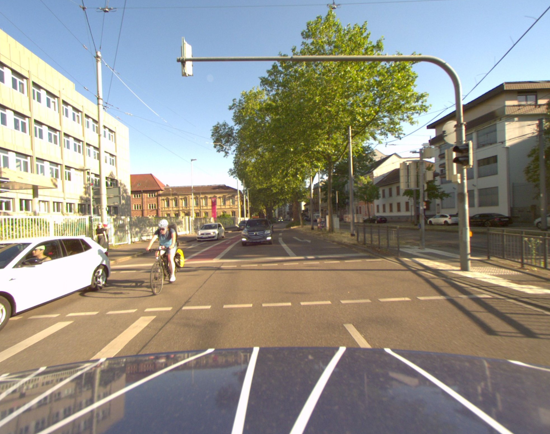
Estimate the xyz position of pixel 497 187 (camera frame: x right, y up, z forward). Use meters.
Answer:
(25.97, 3.40, 32.26)

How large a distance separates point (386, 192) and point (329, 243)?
47.2 m

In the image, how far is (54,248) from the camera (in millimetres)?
5016

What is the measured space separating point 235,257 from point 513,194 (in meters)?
34.9

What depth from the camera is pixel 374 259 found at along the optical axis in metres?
9.41

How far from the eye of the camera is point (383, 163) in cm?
6262

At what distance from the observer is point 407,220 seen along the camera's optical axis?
49.0 metres

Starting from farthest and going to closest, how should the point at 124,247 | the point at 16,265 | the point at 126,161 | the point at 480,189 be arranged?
the point at 126,161, the point at 480,189, the point at 124,247, the point at 16,265

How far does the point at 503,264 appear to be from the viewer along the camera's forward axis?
25.6ft

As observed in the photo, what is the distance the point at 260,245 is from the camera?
15.5 metres

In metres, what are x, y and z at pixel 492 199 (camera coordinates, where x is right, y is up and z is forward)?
(26.01, 2.04, 33.06)

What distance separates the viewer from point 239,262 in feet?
31.9

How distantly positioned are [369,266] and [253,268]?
145 inches

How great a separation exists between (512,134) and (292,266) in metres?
36.1

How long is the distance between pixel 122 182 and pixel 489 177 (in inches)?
2316

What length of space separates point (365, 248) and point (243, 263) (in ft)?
17.5

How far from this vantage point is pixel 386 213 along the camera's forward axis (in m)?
57.2

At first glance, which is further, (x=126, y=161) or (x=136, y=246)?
(x=126, y=161)

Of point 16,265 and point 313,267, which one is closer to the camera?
point 16,265

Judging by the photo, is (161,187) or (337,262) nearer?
(337,262)

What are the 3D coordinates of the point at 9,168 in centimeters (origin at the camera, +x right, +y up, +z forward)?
(-2930, 537, 2594)

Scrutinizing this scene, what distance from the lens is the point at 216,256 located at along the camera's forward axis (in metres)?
11.9

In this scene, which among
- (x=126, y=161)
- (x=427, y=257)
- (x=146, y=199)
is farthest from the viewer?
(x=146, y=199)
